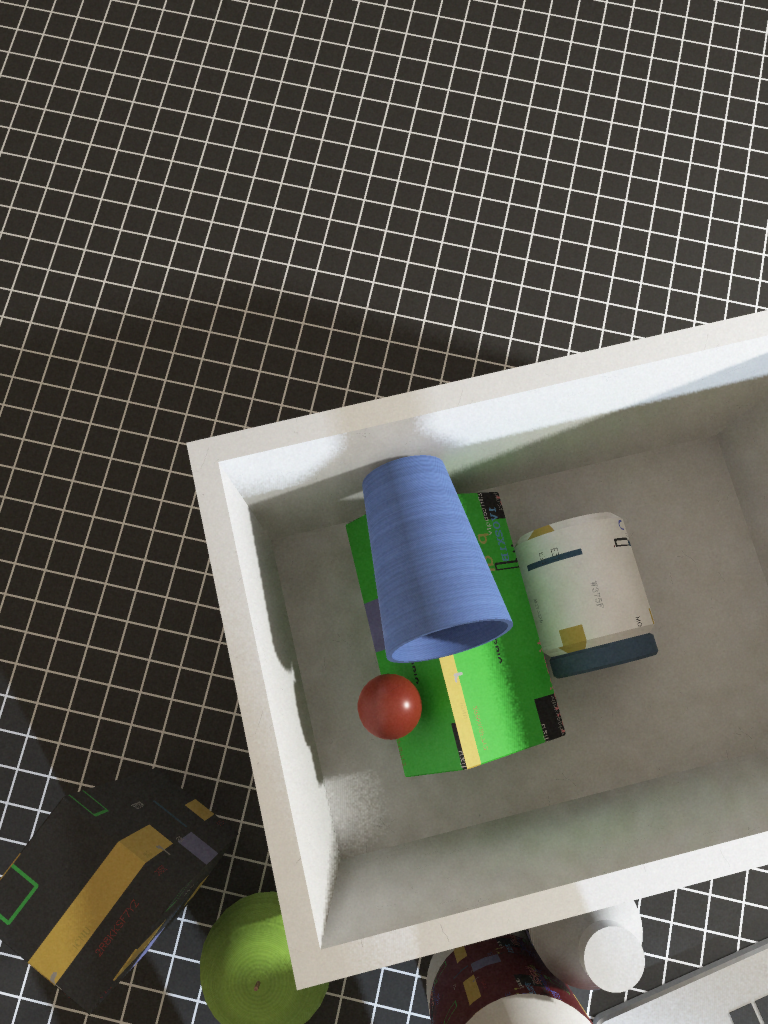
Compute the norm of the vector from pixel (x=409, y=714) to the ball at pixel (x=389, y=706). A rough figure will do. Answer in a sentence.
I get 14 millimeters.

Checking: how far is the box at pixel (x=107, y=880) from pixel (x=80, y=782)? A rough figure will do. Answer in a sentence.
It comes to 202 millimeters.

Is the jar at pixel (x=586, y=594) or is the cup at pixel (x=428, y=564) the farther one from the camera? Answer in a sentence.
The jar is the farther one.

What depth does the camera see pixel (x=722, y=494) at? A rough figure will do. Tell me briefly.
About 650 millimeters.

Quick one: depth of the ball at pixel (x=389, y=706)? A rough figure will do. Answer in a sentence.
The depth is 508 millimeters.

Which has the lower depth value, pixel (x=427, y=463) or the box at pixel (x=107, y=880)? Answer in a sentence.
The box at pixel (x=107, y=880) is in front.

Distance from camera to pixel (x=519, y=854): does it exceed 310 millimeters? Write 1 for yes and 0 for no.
1

